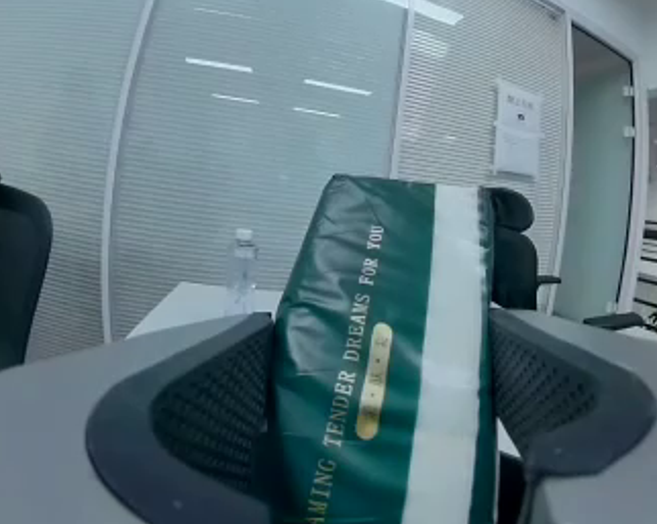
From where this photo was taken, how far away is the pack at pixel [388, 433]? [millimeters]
81 millimeters.
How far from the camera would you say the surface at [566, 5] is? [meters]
1.088 meters.
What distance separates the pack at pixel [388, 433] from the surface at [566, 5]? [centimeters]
235.6 centimeters.
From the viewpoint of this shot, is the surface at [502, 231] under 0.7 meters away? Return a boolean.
False
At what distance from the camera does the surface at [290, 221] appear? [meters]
1.191 meters.
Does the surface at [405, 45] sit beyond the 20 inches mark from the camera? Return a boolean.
True
